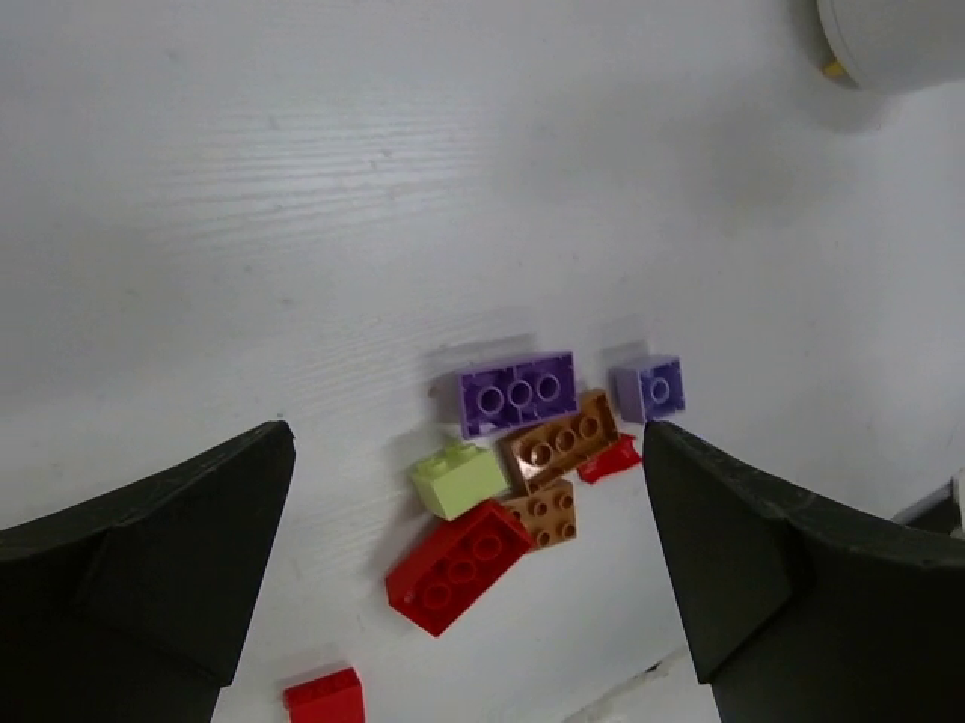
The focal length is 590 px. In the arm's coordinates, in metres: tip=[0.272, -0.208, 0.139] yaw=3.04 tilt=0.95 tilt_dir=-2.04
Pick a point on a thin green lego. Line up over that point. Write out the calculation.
Thin green lego: pixel (460, 475)
Where the gripper would land: (343, 400)
Gap right in the image: about 0.045 m
Gap up in the image: about -0.033 m
Image right, in the arm's axes = (cos(yaw), sin(yaw)) = (cos(3.04), sin(3.04)) = (-0.995, 0.101)
Image up, in the arm's axes = (-sin(yaw), cos(yaw)) = (-0.101, -0.995)
Move = gap right * image right + gap up * image up = 0.045 * (-0.995, 0.101) + (-0.033) * (-0.101, -0.995) = (-0.041, 0.037) m
Target = tip + move = (0.272, -0.208) + (-0.041, 0.037) = (0.231, -0.171) m
Distance to move = sqrt((-0.041)^2 + 0.037^2) = 0.055 m
Lined up before moving (within 0.02 m)? 0.055 >= 0.02, so no
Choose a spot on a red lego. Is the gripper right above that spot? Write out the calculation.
Red lego: pixel (444, 576)
Where the gripper would land: (343, 400)
Gap right in the image: about 0.039 m
Gap up in the image: about -0.080 m
Image right, in the arm's axes = (cos(yaw), sin(yaw)) = (cos(3.04), sin(3.04)) = (-0.995, 0.101)
Image up, in the arm's axes = (-sin(yaw), cos(yaw)) = (-0.101, -0.995)
Move = gap right * image right + gap up * image up = 0.039 * (-0.995, 0.101) + (-0.080) * (-0.101, -0.995) = (-0.031, 0.084) m
Target = tip + move = (0.272, -0.208) + (-0.031, 0.084) = (0.241, -0.124) m
Distance to move = sqrt((-0.031)^2 + 0.084^2) = 0.090 m
Lined up (within 0.02 m)? 0.090 >= 0.02, so no
